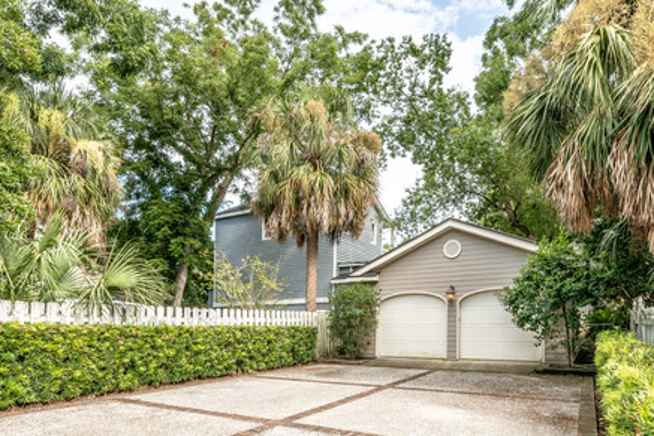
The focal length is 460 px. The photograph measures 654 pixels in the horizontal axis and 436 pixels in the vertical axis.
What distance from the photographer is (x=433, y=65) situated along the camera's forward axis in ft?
62.9

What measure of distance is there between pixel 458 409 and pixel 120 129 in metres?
16.1

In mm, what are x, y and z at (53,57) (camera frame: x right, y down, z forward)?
(-6186, -3612, 10715)

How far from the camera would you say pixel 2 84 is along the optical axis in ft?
33.8

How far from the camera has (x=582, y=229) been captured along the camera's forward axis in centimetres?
586

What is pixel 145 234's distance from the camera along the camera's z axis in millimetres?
17659

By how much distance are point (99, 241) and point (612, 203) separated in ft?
32.6

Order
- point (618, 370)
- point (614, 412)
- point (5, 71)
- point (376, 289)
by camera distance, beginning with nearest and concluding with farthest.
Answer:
point (614, 412)
point (618, 370)
point (5, 71)
point (376, 289)

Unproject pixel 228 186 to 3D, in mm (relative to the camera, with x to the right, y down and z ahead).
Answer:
(-4019, -1266, 19055)

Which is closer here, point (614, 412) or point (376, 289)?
point (614, 412)

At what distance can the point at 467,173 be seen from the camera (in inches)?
689

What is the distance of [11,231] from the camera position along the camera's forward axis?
5426 millimetres

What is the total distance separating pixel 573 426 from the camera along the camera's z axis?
482 cm

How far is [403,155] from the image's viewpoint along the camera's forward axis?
19.5 m

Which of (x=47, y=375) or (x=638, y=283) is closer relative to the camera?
(x=47, y=375)

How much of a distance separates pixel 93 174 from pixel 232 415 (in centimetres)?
754

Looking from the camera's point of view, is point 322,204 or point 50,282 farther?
point 322,204

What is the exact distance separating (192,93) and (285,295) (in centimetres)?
777

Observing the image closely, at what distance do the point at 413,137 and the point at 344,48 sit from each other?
4524 mm

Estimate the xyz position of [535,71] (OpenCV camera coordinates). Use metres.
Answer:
(2.88, -2.02, 6.39)

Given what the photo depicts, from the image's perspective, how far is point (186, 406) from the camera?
5.81 meters

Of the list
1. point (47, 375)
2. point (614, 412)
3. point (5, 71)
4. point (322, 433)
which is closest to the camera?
point (614, 412)

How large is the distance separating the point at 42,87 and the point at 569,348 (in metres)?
12.9
